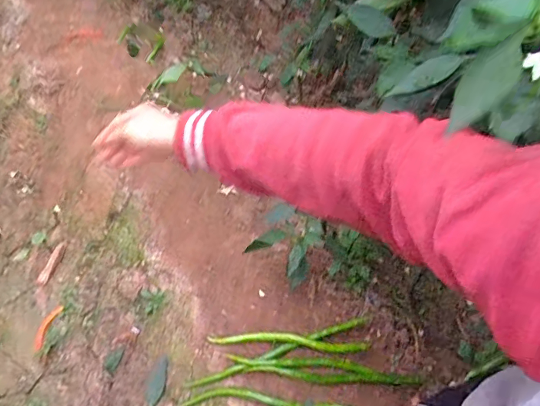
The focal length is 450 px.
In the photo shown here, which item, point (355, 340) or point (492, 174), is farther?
point (355, 340)

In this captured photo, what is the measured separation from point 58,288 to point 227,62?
0.700m

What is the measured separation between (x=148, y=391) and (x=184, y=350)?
0.092 m

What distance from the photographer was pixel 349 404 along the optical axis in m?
0.751

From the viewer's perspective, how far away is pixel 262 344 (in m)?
0.804

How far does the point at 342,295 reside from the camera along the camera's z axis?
0.901 metres

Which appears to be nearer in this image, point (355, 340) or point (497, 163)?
point (497, 163)

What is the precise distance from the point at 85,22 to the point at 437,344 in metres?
1.259

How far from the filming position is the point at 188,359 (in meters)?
0.817

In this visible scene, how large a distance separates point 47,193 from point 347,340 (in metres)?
0.731

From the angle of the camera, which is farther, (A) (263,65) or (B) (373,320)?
(A) (263,65)

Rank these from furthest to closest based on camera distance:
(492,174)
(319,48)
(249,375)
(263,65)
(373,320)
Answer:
(263,65), (319,48), (373,320), (249,375), (492,174)

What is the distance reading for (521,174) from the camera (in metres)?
0.276

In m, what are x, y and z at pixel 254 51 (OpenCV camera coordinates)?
(-0.043, -0.431, 1.275)

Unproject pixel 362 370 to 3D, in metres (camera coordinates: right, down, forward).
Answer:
(0.164, 0.294, 0.791)

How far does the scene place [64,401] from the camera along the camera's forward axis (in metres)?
0.791

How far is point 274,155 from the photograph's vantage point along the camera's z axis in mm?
434

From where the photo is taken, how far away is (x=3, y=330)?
84.3cm

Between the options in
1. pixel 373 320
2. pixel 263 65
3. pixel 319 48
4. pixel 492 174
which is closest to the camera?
pixel 492 174

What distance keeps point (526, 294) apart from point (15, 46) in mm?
1363

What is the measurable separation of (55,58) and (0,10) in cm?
29.6

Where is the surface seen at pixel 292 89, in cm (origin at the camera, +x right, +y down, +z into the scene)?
(5.9, -29.3, 115.7)

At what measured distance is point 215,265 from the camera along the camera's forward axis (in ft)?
2.943
